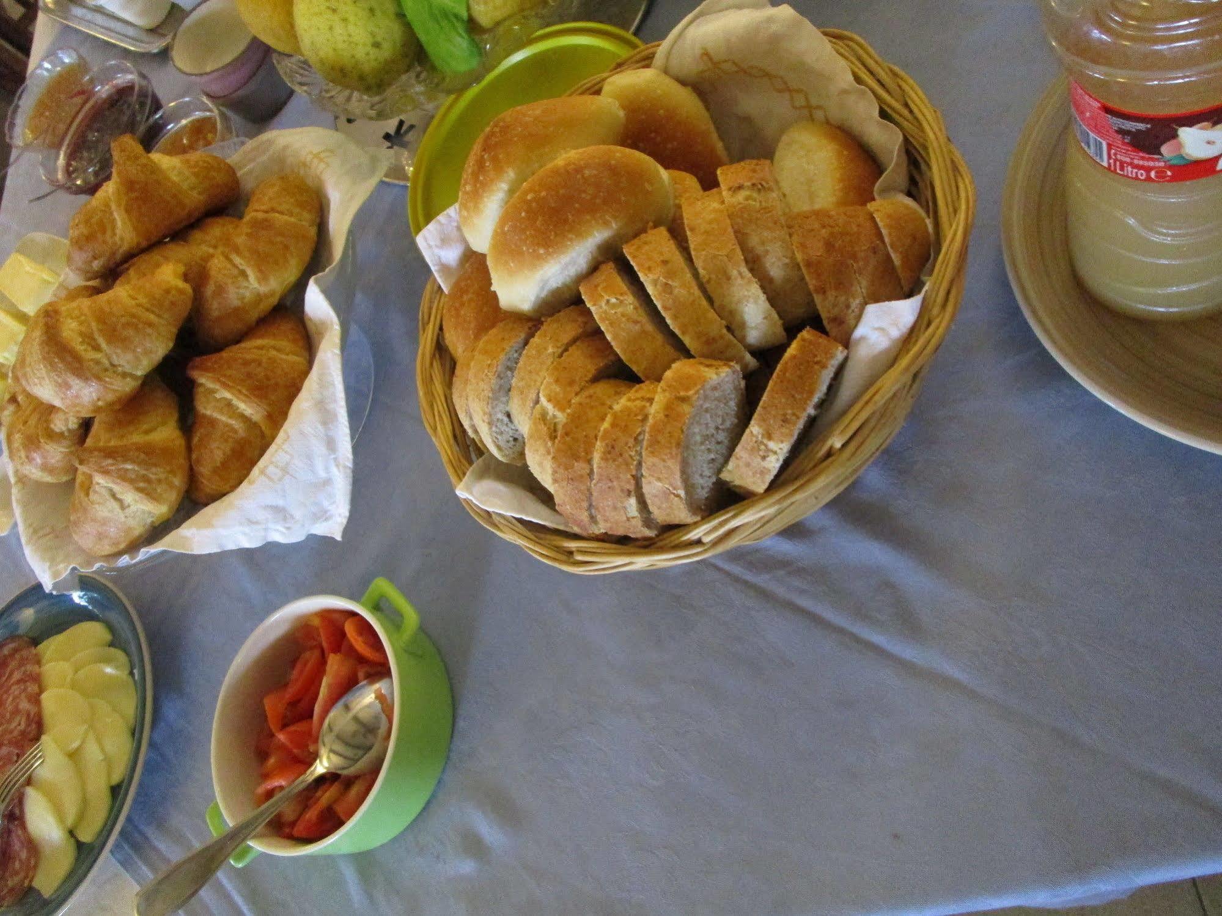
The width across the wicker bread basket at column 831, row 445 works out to 0.285 m.
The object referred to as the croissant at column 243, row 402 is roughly 0.131 m long.
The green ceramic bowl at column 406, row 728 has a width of 0.144 m.
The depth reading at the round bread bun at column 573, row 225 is 0.549 m.
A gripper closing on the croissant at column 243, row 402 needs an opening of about 0.067 m.
